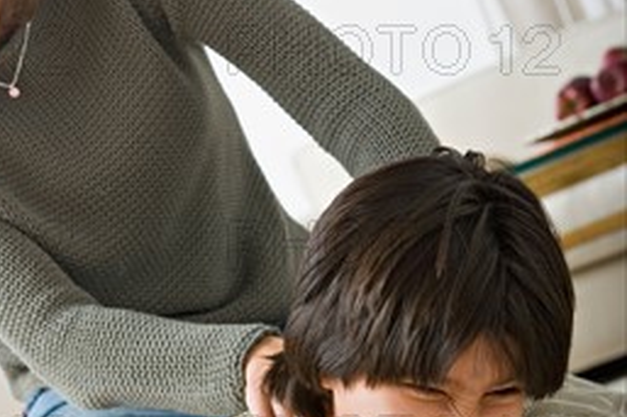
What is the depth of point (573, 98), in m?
3.60
